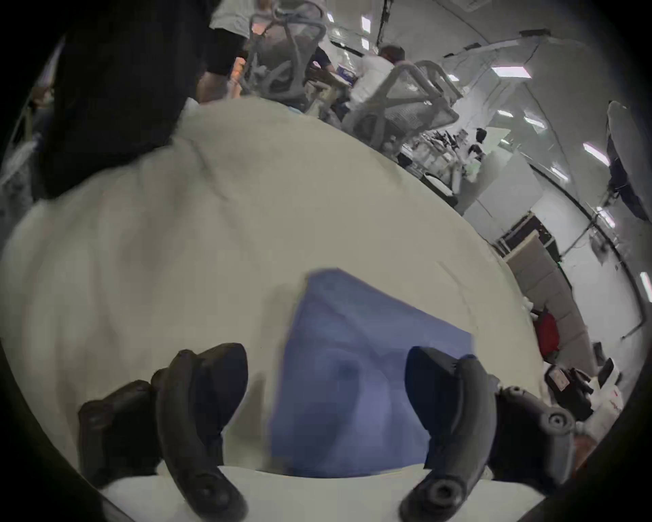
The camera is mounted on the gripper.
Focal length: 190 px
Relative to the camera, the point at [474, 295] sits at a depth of 0.394 metres.
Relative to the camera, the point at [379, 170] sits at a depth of 0.607 metres.
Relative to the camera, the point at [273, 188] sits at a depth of 0.273 metres.
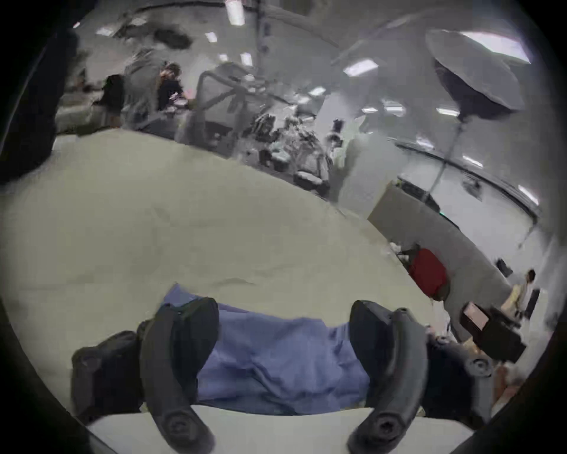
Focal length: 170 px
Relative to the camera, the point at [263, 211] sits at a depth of 0.525 metres.
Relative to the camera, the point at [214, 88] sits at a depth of 0.681 metres.
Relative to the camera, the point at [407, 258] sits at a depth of 0.734 metres.
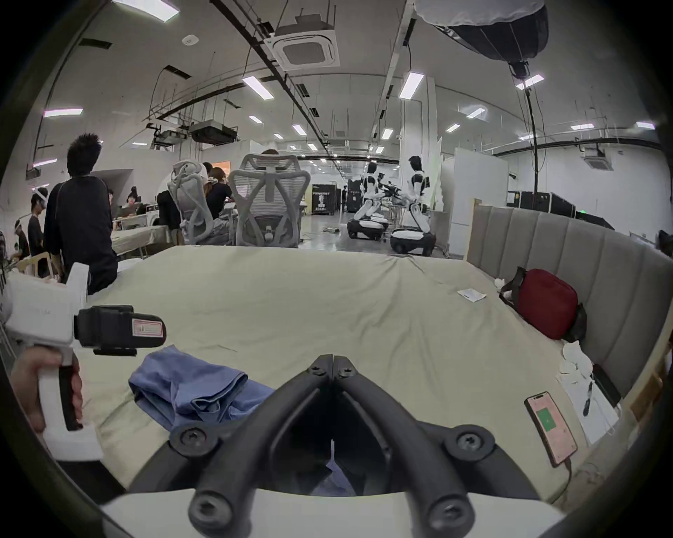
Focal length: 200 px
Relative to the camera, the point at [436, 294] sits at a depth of 0.614 metres.
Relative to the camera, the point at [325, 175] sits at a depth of 7.067 metres.
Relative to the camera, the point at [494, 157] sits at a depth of 2.102 metres.
